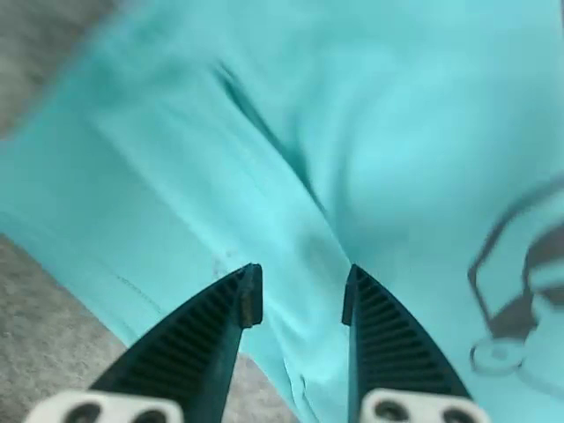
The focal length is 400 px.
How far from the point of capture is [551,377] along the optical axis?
0.208 m

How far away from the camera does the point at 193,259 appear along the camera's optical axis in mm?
188

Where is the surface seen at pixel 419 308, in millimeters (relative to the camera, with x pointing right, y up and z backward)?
(63, -45, -177)

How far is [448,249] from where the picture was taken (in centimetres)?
16.6

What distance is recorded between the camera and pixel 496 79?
0.149 meters

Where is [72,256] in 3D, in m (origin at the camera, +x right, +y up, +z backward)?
(-0.095, -0.023, -0.187)

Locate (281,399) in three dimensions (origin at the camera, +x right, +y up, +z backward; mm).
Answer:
(2, -107, -224)

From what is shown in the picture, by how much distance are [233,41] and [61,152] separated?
8.4 cm

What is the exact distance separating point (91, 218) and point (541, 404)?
253 mm

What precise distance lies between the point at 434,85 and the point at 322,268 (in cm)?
8.8

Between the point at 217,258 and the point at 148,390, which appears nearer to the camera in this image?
the point at 148,390

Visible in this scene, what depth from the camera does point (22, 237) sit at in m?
0.182

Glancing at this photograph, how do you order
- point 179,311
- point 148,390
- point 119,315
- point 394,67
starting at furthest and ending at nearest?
point 119,315
point 394,67
point 179,311
point 148,390

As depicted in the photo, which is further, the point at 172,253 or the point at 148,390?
the point at 172,253

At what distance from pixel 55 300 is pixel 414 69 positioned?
19.3 centimetres

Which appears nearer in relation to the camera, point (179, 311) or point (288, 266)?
point (179, 311)

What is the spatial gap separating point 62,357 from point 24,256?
0.063 metres

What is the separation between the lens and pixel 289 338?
20.5cm

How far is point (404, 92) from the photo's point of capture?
0.152 m

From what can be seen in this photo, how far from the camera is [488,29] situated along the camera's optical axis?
5.60 inches

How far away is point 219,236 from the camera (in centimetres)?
18.2

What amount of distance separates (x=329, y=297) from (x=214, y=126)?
0.308 feet

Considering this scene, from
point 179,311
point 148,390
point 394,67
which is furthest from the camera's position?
point 394,67
